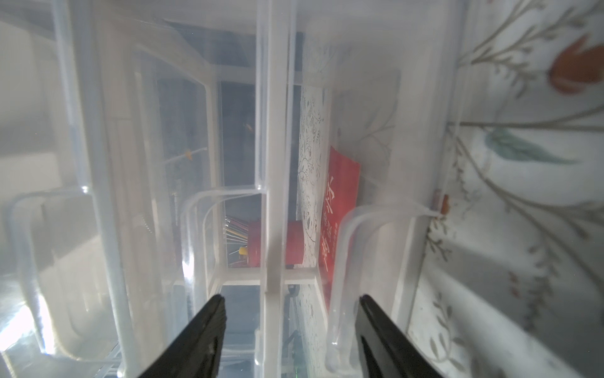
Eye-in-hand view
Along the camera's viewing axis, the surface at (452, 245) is 3.3 in out.
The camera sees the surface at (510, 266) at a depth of 2.5 in.
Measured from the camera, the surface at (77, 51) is 2.9 in away.
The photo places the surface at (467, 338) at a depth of 3.0 in.
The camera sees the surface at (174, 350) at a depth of 2.5 in.
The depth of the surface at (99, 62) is 3.1 in.
